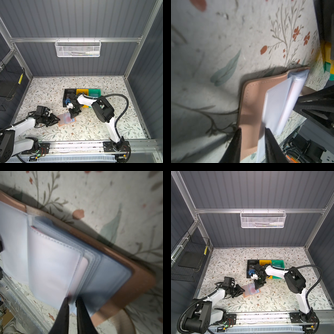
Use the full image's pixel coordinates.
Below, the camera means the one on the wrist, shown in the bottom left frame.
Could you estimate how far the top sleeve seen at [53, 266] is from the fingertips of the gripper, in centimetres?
Around 4 centimetres, I'd say.
